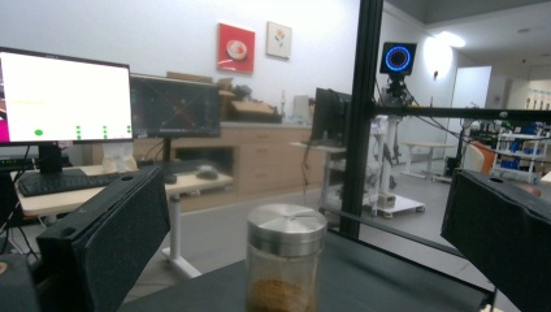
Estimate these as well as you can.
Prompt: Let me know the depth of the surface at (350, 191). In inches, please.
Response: Estimated at 53.9 inches.

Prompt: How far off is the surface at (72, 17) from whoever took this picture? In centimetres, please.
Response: The surface at (72, 17) sits about 222.3 centimetres away.

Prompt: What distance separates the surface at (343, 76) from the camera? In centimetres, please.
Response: Depth: 412.8 centimetres.

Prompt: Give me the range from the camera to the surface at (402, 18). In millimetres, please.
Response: The camera is 4981 millimetres from the surface at (402, 18).

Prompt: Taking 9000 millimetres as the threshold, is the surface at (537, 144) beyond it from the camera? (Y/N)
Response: N

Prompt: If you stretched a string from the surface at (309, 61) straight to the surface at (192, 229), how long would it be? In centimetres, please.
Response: Approximately 258.5 centimetres.

